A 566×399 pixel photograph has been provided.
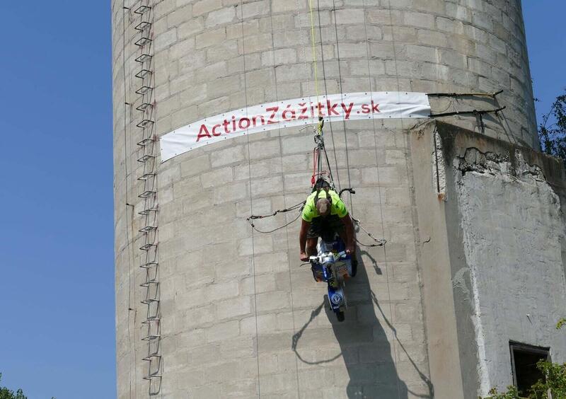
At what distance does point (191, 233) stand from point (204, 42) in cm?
319

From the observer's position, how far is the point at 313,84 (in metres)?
16.9

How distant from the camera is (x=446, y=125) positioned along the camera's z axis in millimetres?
16578

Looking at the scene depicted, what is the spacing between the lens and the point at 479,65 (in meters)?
18.0

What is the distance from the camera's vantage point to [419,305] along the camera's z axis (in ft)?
52.0

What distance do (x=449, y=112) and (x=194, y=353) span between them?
18.2ft

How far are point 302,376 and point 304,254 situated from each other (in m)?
1.74

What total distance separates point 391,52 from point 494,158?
7.65 feet

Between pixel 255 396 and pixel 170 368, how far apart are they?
1675 mm

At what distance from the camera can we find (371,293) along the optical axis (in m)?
15.9

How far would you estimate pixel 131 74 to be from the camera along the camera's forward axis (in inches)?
744

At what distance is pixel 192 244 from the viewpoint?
1684cm

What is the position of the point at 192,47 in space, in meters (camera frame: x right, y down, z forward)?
(-1.48, -2.49, 17.80)

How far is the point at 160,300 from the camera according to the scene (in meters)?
17.1

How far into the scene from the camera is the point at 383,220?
53.3 ft

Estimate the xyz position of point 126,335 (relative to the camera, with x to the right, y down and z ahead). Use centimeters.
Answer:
(-260, 226, 1802)

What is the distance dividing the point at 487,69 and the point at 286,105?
12.0ft

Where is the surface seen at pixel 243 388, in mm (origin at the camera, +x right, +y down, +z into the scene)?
(-569, 2735, 15742)
